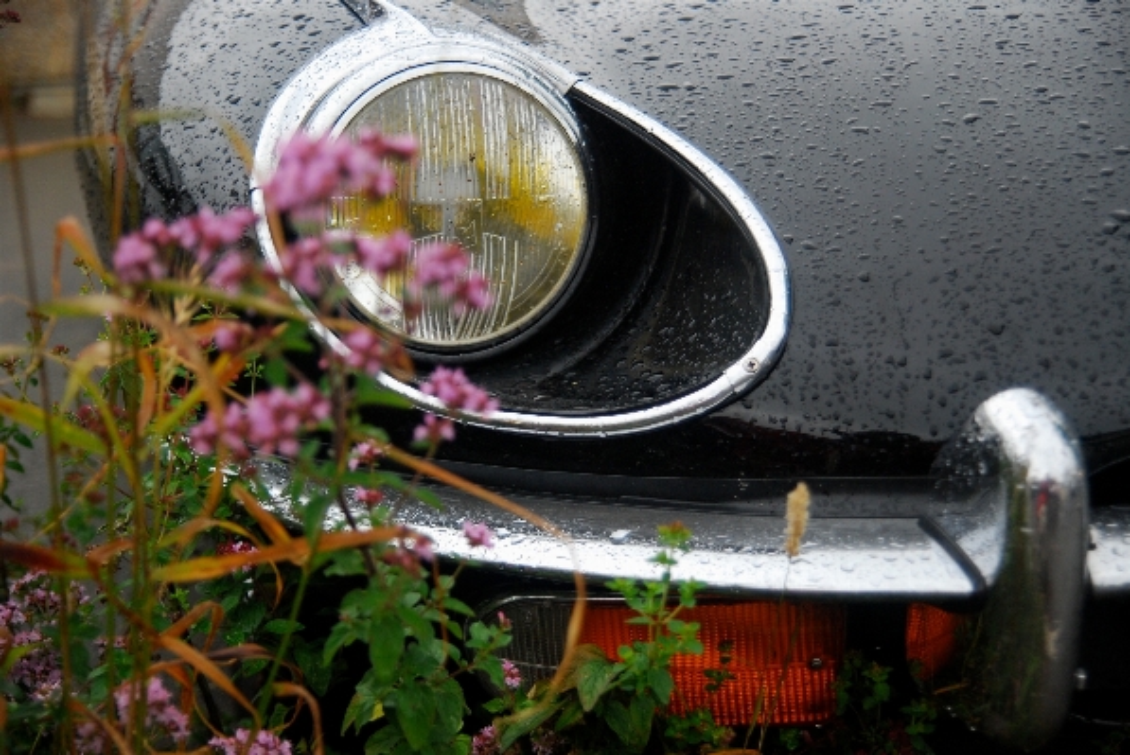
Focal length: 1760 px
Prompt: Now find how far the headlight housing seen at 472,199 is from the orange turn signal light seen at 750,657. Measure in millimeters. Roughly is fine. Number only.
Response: 332

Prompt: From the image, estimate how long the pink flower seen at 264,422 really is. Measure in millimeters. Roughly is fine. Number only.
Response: 64

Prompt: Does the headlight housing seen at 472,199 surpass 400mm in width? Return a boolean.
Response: False

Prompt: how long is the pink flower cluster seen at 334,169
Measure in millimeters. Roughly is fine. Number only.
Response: 67

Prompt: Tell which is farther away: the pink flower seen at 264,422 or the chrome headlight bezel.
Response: chrome headlight bezel

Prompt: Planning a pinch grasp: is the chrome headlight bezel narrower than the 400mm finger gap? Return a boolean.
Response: True

